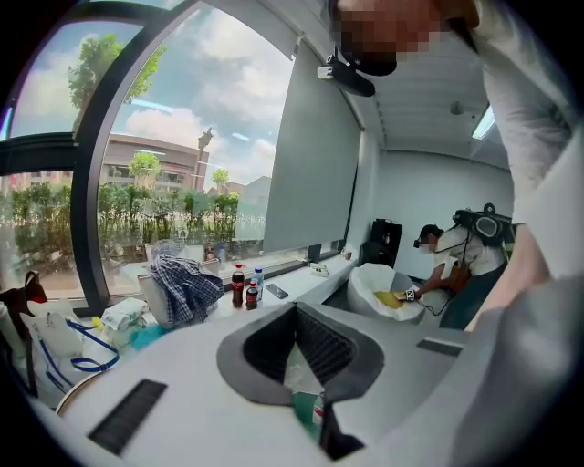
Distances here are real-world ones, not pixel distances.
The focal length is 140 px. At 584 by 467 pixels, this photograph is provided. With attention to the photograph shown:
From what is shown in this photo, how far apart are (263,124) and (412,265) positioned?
3173 mm

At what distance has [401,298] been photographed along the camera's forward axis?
1.087 meters

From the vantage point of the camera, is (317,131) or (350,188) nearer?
(317,131)

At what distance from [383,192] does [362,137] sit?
3.917ft

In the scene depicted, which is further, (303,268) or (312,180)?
(303,268)

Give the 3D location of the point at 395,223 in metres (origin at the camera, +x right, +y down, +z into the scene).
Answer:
(2.056, -0.209, 2.314)

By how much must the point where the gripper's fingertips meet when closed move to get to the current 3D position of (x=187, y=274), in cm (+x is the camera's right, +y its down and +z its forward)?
(-40.7, 10.3, 33.4)

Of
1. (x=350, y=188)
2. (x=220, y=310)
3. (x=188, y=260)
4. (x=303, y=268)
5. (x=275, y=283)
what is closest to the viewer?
(x=188, y=260)

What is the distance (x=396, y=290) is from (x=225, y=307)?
5.585 feet

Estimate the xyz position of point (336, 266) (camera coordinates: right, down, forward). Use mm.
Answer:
(509, 375, 1479)

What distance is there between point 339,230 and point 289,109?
140.7 centimetres

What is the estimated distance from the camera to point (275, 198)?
0.793m

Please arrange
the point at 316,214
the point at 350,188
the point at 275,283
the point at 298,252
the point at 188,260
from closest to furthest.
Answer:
the point at 188,260, the point at 275,283, the point at 316,214, the point at 298,252, the point at 350,188

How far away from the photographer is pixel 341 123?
4.103ft

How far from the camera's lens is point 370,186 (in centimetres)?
185.5

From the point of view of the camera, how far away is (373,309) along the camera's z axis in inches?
36.40

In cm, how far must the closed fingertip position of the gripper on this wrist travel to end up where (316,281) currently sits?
103.8

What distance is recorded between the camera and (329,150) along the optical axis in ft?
3.789

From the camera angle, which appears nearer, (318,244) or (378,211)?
(318,244)

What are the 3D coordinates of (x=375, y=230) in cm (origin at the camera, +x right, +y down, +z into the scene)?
(154.3, -6.1, 227.6)

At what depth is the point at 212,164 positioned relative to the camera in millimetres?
568

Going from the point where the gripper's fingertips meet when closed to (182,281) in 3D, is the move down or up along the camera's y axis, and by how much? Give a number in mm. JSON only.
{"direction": "down", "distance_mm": 129}

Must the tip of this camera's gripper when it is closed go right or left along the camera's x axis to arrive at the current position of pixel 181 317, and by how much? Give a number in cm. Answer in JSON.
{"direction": "left", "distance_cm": 38.7}

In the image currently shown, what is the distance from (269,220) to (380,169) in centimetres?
287.5

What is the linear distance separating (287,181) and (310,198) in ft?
0.957

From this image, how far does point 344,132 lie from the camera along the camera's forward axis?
1.338 m

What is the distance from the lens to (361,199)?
6.299ft
